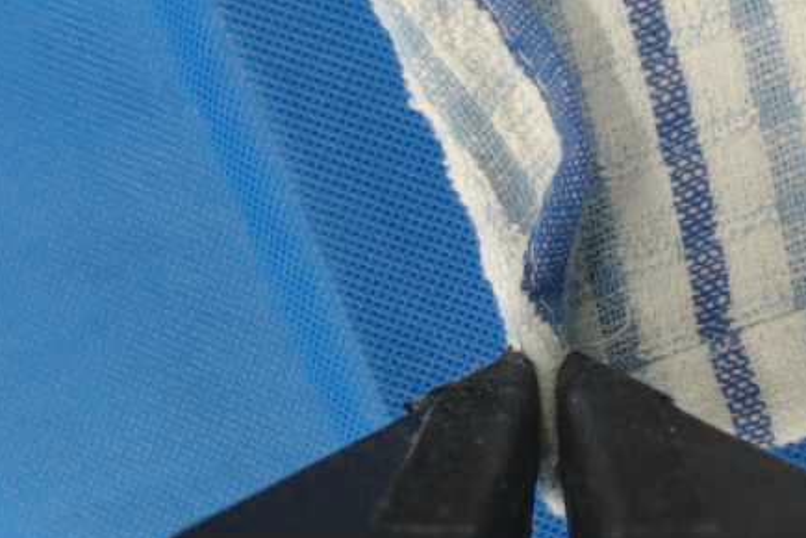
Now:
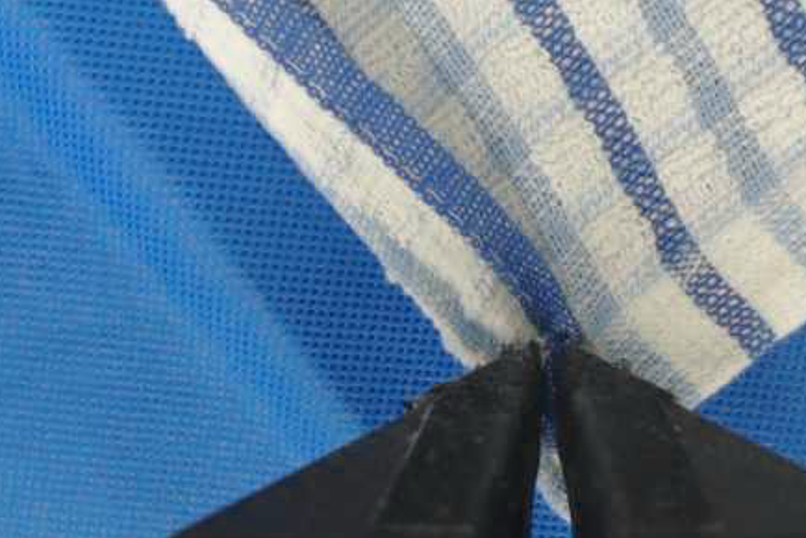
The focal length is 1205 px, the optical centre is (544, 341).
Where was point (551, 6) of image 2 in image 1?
[569, 66]
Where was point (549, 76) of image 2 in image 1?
[553, 131]
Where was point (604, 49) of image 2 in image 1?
[610, 117]
